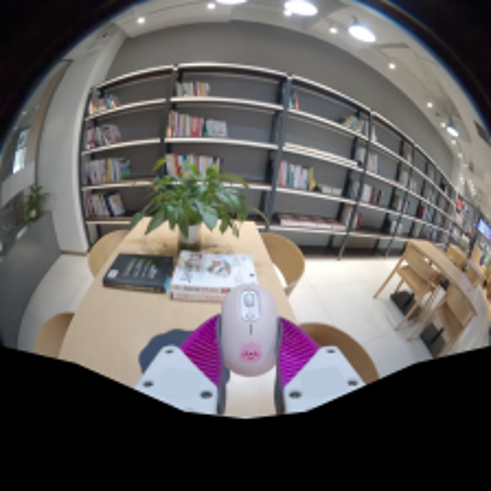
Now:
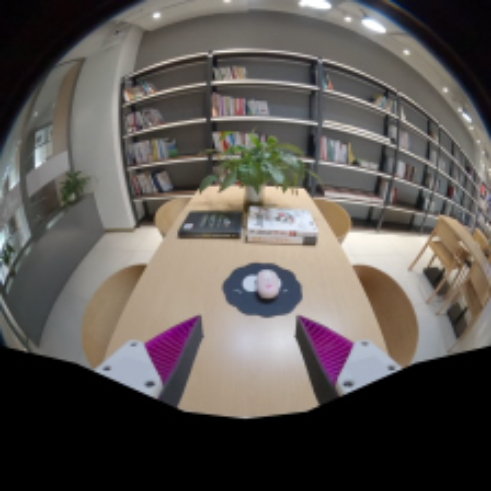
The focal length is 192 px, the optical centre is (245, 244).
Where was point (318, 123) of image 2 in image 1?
[279, 147]
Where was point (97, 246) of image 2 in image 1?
[53, 268]
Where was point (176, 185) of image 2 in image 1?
[128, 209]
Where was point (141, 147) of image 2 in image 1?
[96, 166]
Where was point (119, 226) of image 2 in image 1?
[73, 249]
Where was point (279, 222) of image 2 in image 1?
[212, 274]
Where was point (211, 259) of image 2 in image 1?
[131, 320]
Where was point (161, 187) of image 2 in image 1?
[112, 211]
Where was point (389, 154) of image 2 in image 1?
[354, 178]
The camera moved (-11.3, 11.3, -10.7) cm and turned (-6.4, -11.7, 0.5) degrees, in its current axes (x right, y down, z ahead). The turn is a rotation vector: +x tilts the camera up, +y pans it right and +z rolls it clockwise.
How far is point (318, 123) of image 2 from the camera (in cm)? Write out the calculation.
Match in image 1: (279, 147)
Lens distortion: too large to triangulate
Estimated depth ≈ 155.7 cm
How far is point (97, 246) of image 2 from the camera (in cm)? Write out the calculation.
Match in image 1: (53, 268)
Lens distortion: too large to triangulate
Estimated depth ≈ 202.1 cm
